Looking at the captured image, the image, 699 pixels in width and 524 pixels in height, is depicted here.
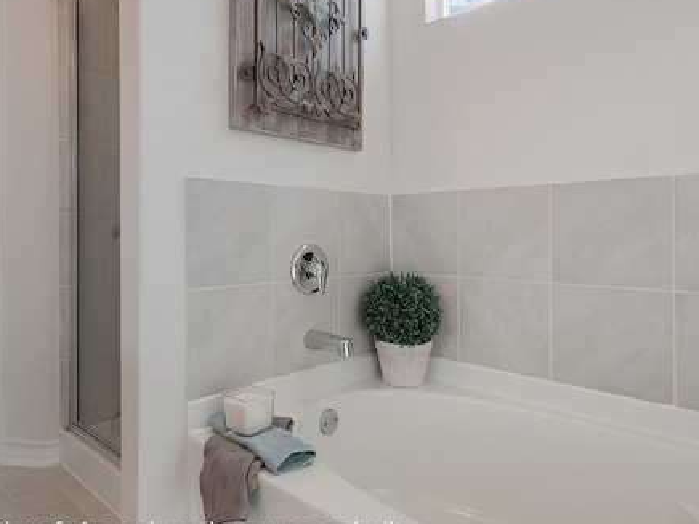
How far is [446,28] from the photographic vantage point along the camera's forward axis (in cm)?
172

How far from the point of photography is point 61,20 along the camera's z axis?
2.05 meters

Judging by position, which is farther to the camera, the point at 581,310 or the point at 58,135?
the point at 58,135

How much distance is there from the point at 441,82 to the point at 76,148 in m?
1.53

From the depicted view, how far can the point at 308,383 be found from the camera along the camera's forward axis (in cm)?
157

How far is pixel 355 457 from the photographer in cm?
151

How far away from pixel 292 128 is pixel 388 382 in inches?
34.7

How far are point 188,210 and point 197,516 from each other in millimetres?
765

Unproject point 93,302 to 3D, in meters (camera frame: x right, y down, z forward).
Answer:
(-1.06, 0.17, 1.98)

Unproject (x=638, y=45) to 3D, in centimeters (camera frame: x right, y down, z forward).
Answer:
(73, -55, 137)

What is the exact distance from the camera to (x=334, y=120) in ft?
5.36

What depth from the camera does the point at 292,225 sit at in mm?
1521

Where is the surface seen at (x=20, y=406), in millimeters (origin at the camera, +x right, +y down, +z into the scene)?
(-1420, 622, 2037)

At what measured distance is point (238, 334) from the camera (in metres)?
1.38

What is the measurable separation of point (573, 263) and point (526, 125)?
43 centimetres

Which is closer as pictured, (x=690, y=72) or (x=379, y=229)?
(x=690, y=72)

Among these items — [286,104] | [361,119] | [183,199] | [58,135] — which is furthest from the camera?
[58,135]

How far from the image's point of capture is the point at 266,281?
1451 mm

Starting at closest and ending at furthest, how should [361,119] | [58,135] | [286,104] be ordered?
1. [286,104]
2. [361,119]
3. [58,135]

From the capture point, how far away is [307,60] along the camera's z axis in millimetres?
1542

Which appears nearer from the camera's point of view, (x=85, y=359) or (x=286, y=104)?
(x=286, y=104)

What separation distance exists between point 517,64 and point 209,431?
1.38 m

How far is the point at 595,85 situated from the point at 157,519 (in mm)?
1617
